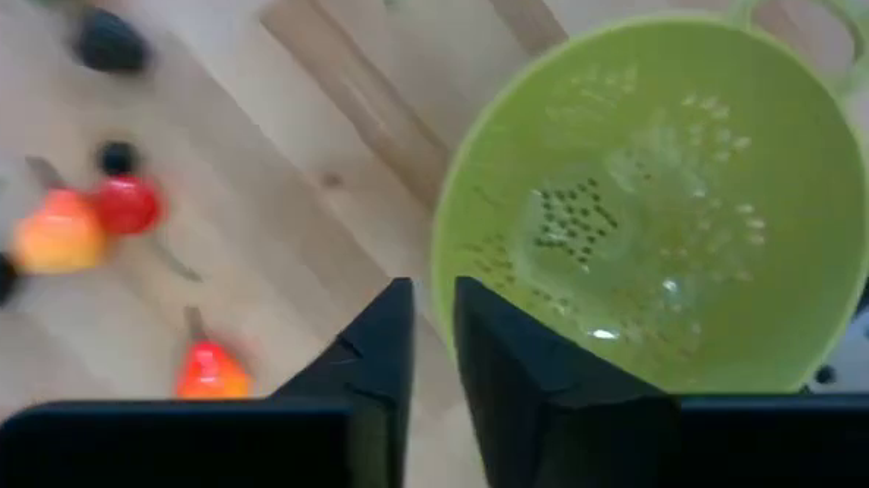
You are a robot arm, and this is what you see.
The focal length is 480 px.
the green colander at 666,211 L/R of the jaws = right
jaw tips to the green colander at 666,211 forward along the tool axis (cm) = 9.8
